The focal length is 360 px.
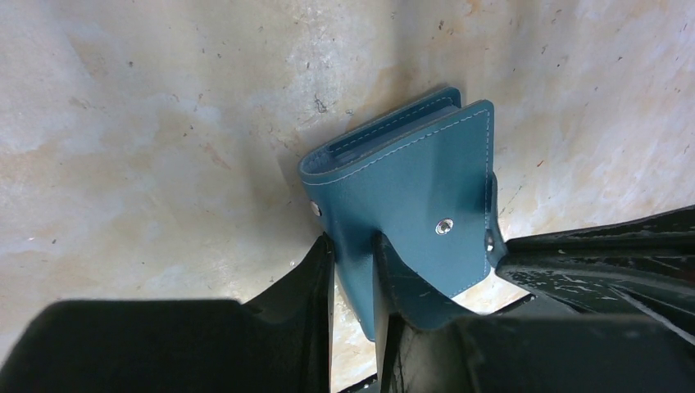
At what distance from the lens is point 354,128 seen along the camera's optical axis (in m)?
0.133

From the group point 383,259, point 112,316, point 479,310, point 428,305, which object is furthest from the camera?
point 479,310

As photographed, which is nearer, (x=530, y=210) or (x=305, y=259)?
(x=305, y=259)

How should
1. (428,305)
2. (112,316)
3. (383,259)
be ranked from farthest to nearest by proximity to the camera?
(383,259), (428,305), (112,316)

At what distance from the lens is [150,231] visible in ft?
0.384

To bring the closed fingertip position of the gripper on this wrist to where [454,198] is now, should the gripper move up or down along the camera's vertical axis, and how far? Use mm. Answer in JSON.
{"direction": "up", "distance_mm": 18}

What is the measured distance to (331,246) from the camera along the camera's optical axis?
0.126m

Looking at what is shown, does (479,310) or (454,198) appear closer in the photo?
(454,198)

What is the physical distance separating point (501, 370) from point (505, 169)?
172 mm

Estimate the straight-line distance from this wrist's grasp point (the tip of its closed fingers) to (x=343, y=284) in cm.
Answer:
1.9

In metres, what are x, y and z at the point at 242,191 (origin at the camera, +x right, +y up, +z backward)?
(-0.039, 0.002, -0.125)

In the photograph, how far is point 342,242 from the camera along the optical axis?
13.6cm

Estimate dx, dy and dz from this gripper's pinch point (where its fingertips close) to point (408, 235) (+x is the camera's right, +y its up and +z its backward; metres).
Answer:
(0.024, 0.003, -0.002)

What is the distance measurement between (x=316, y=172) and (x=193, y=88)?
4.6 cm

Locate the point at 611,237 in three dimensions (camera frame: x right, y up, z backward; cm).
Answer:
(8.5, -1.4, -11.6)

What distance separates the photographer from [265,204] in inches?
5.20

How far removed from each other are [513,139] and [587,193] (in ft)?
0.336

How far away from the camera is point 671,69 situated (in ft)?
0.697

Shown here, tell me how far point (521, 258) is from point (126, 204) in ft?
0.448

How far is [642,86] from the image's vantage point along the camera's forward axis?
20.8 cm

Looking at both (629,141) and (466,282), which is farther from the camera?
(629,141)

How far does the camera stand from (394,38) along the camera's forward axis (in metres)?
0.124

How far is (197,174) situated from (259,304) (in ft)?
0.188

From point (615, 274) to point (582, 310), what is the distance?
0.095 ft

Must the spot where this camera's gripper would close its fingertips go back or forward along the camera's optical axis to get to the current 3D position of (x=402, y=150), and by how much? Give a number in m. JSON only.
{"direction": "back", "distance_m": 0.022}

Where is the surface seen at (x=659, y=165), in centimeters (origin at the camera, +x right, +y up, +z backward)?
(23.6, 2.4, -26.9)

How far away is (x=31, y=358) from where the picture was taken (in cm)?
3.1
